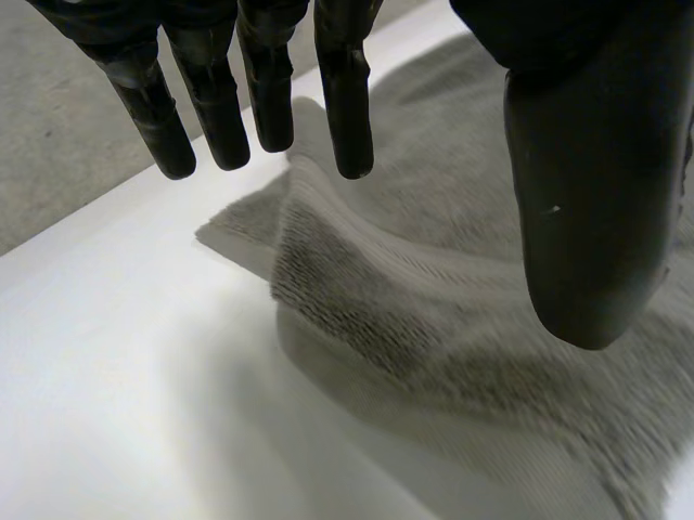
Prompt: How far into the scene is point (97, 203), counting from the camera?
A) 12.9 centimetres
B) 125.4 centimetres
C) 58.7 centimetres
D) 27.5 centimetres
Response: C)

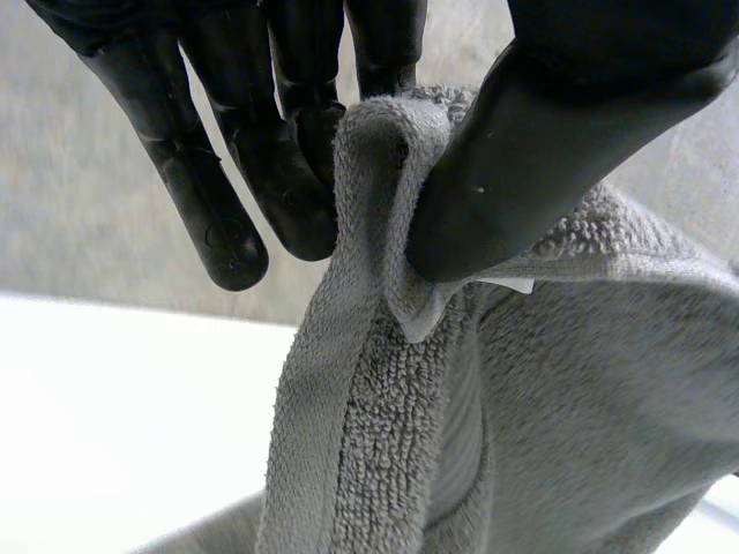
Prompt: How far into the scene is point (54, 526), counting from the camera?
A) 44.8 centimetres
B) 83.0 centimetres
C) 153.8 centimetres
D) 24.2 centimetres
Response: D)

